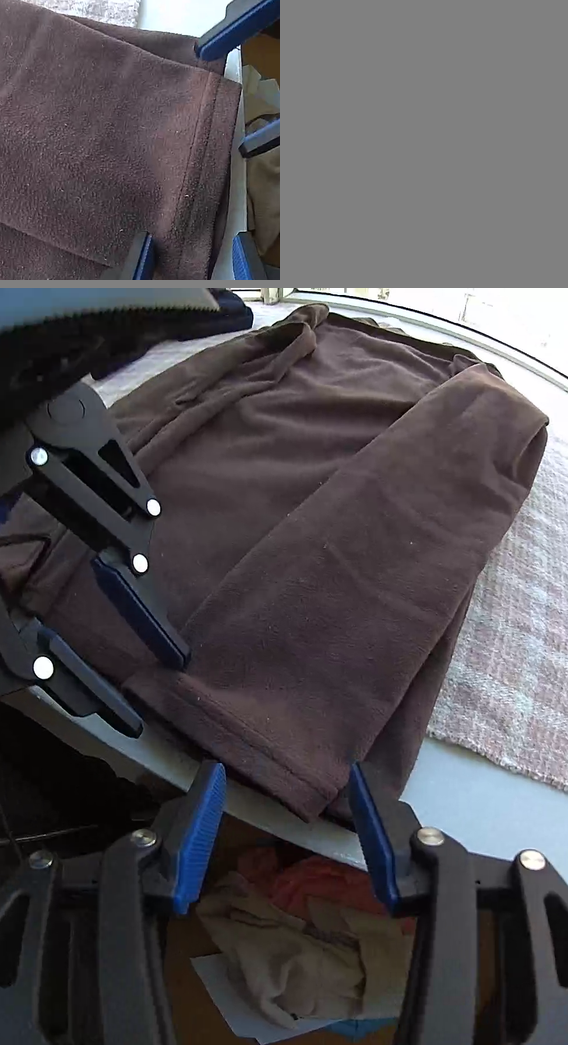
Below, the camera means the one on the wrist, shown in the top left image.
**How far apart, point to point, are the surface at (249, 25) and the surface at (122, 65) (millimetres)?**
I get 64 mm.

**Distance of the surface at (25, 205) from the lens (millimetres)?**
About 130 mm.

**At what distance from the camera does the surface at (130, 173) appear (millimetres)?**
Looks like 137 mm.

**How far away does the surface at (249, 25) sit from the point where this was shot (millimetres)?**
The surface at (249, 25) sits about 126 mm away.

